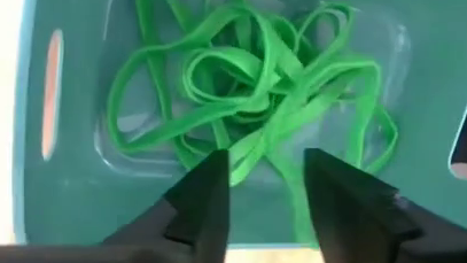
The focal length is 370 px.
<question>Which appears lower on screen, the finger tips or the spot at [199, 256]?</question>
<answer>the spot at [199, 256]</answer>
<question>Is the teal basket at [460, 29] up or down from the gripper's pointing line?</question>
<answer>up</answer>
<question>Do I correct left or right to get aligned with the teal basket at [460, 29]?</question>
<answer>right</answer>
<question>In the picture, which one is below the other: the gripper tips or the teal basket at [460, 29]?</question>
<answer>the gripper tips</answer>
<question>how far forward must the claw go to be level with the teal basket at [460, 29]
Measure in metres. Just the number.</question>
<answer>0.043</answer>
